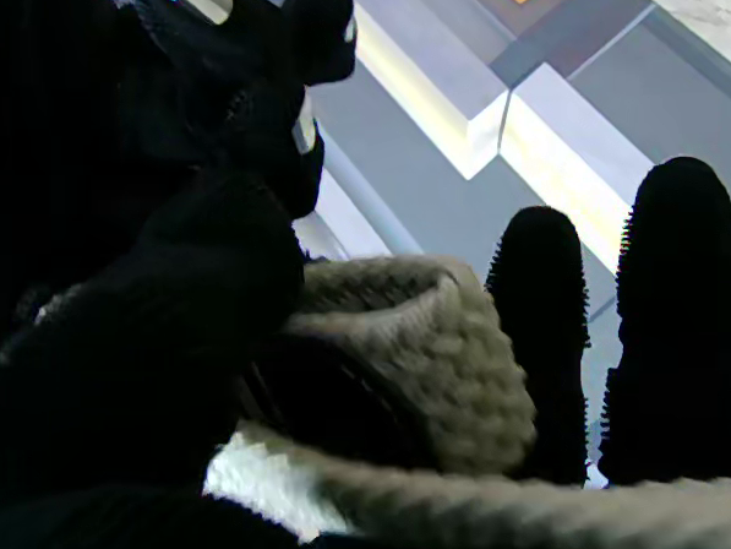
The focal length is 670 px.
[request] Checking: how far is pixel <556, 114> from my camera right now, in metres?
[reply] 0.451 m
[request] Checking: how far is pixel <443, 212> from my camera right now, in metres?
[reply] 0.474 m
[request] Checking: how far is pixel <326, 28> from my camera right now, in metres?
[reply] 0.157 m
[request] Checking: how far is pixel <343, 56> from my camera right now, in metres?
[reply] 0.165 m
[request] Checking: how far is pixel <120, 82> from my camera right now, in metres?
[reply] 0.165 m
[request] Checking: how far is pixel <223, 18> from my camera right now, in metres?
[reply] 0.143 m
